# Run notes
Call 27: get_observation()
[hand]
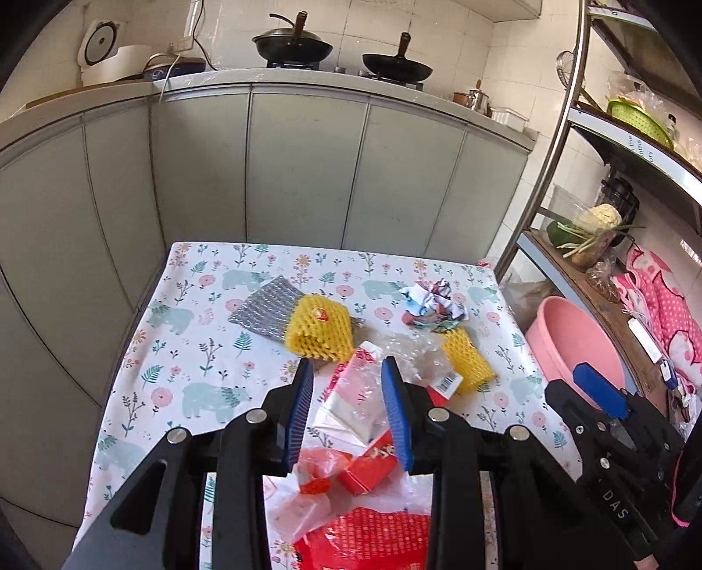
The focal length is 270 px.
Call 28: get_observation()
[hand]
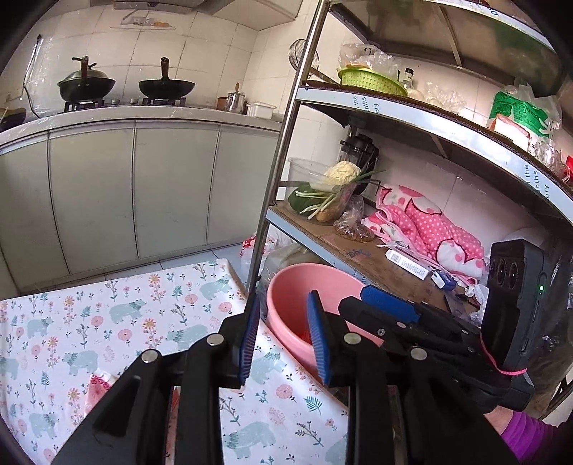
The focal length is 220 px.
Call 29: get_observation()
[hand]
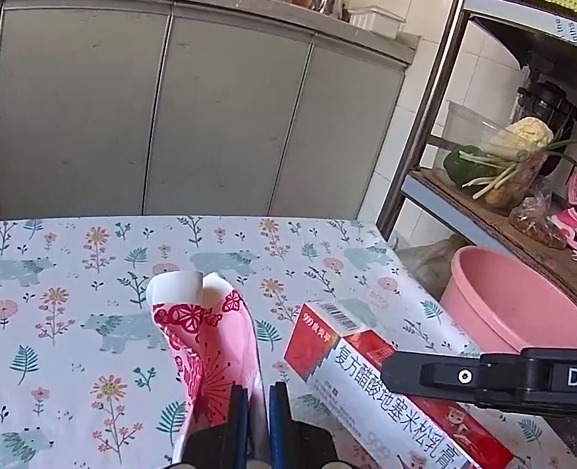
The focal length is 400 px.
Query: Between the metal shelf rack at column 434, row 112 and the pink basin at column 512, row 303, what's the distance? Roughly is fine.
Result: Approximately 40 cm.
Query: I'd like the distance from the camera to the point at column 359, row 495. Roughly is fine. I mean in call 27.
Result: Approximately 17 cm.
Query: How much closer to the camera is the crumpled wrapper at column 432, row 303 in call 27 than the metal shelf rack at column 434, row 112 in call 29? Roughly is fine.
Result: 44 cm.
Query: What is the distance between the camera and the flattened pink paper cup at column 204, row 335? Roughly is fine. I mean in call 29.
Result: Approximately 14 cm.
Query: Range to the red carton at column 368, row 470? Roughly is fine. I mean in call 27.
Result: Approximately 16 cm.
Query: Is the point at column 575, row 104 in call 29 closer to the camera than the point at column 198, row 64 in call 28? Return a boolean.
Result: True
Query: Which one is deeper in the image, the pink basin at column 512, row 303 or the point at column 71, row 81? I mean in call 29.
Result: The point at column 71, row 81.
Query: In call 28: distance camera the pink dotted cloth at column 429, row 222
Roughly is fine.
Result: Approximately 60 cm.
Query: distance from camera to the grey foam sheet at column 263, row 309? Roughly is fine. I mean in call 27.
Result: Approximately 29 cm.
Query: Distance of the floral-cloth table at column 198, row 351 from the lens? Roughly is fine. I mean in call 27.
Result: Approximately 24 cm.
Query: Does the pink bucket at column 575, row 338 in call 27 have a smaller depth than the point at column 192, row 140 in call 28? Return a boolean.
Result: True
